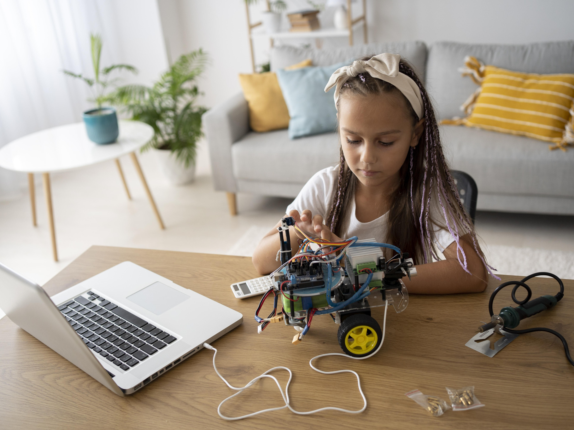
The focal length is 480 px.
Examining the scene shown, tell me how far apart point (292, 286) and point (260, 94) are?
2166 millimetres

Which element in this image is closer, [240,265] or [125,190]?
[240,265]

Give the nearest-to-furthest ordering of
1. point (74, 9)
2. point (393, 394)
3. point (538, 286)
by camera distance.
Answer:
point (393, 394) < point (538, 286) < point (74, 9)

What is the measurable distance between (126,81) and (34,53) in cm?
81

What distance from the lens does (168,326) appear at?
2.79 feet

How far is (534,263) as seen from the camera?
208 cm

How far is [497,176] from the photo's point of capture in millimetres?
2214

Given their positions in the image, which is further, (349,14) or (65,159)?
(349,14)

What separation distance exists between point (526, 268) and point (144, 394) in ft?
6.00

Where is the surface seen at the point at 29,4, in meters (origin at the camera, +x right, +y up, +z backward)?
(-1.71, 1.40, -3.23)

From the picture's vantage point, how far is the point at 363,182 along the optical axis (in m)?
0.96

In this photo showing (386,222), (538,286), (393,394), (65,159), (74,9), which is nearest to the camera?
(393,394)

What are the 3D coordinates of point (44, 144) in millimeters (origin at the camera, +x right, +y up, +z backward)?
(-1208, 352, -2425)

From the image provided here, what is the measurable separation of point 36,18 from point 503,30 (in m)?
3.14

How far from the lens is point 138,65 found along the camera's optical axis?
405 centimetres

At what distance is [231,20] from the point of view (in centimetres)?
394

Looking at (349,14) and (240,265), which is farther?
(349,14)

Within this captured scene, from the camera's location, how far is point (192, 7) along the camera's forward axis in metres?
4.03

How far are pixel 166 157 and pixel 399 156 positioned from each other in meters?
2.46

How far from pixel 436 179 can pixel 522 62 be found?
6.30 ft

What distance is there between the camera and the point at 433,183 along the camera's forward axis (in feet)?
3.26

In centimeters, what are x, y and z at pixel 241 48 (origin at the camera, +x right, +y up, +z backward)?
(-38, 140, -403)

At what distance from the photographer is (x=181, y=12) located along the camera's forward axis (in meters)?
4.09
